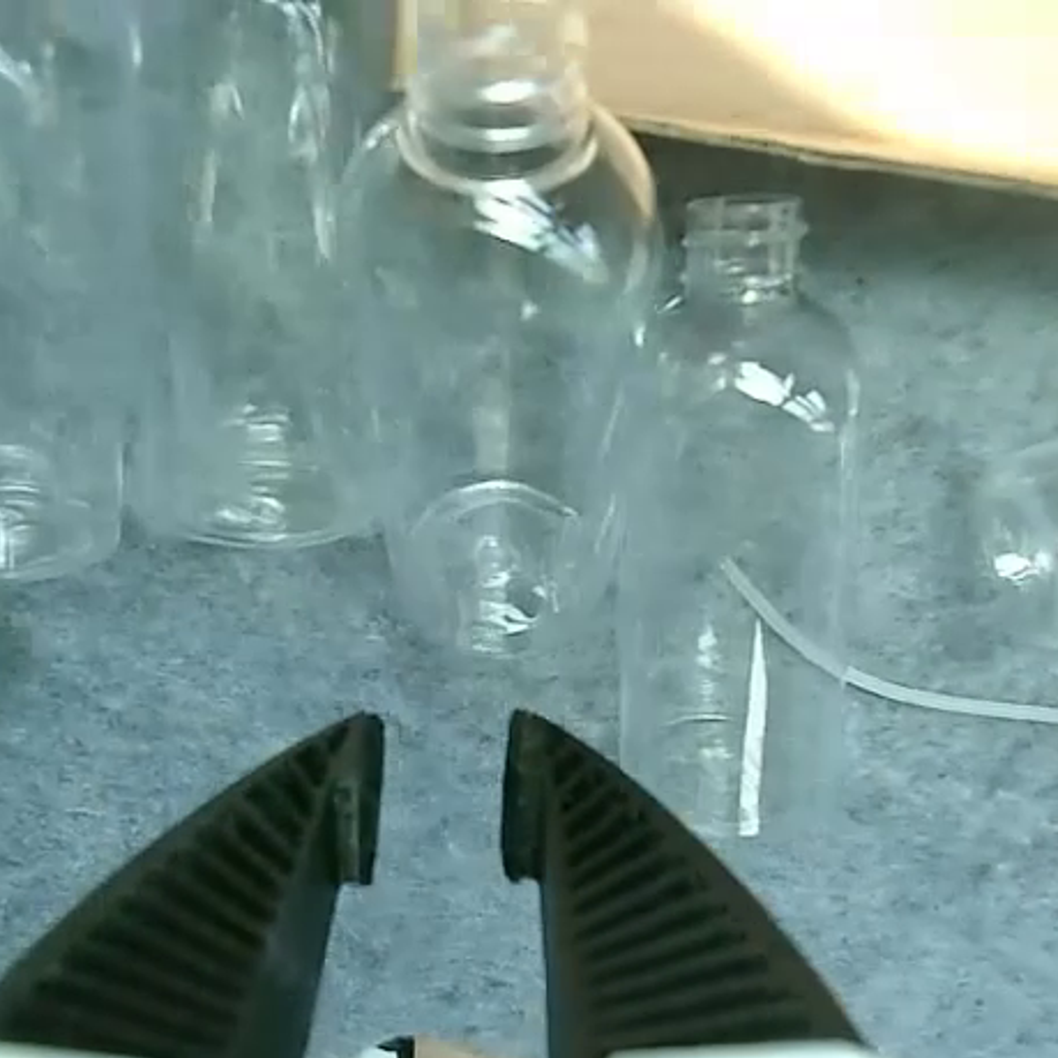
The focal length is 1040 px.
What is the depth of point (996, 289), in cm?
18.8
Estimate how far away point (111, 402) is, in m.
0.202
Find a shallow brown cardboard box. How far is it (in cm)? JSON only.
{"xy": [1026, 93], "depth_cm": 16.9}
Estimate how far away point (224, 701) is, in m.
0.230
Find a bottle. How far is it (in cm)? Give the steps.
Position in the image: (745, 402)
Endpoints: (628, 511), (852, 520)
Size in pixels = √((852 − 628)² + (520 − 511)²) = 224 px
Physical size ≈ 4.4 cm
Depth = focal length × physical size / size in pixels = 1040 × 4.4 / 224 = 20.4 cm
